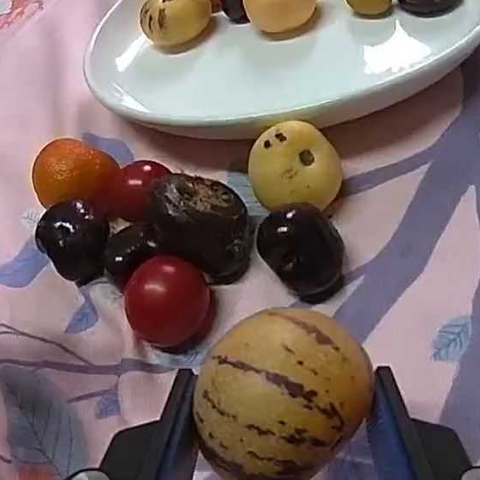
(1) To bring the camera into contact with one of the red tomato at 167,298 or the yellow spotted fruit at 283,388, which needs less travel?
Solution: The yellow spotted fruit
(2) In a depth visualization where nearer surfaces are drawn brighter, which would appear brighter, the yellow spotted fruit at 283,388 or the red tomato at 167,298?
Solution: The yellow spotted fruit
(3) If you flipped this picture across its vertical axis, on which side of the yellow spotted fruit at 283,388 would the red tomato at 167,298 be: left or right?
Solution: Right
(4) If sunlight bounced off a mirror at the yellow spotted fruit at 283,388 and landed on the red tomato at 167,298, which way in the frame would the reflected light travel, left or right?
Solution: Left
